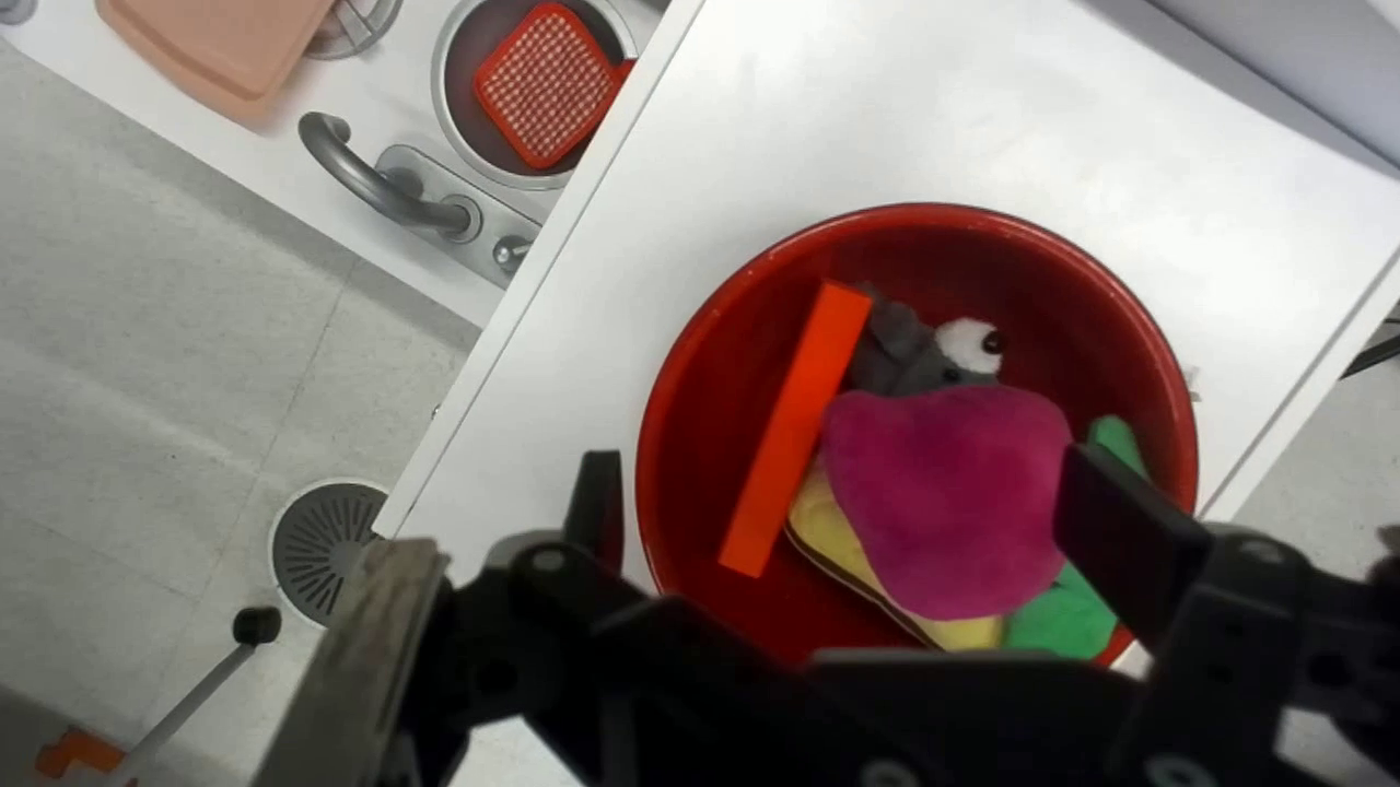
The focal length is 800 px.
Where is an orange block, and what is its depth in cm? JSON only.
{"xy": [843, 304], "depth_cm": 22.5}
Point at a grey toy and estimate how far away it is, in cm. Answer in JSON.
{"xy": [911, 359], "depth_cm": 23.7}
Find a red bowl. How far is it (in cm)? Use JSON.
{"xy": [959, 260], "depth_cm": 24.0}
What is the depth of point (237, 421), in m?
1.18
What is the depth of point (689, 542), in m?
0.24
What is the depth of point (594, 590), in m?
0.11
